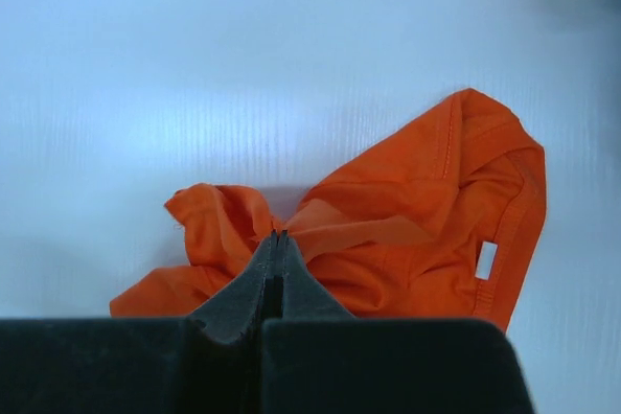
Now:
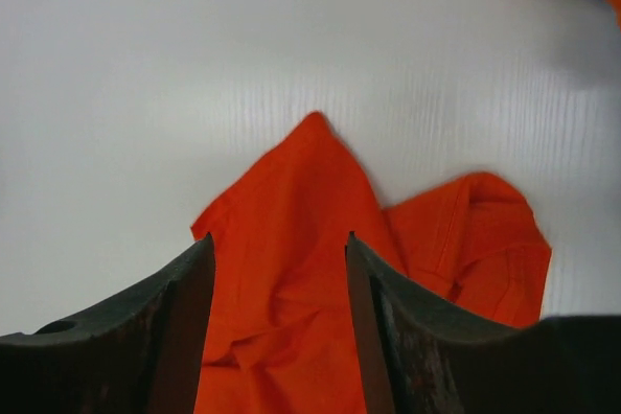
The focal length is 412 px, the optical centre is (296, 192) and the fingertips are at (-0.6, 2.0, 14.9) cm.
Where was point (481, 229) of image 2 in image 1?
[474, 140]
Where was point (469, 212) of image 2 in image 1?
[463, 126]
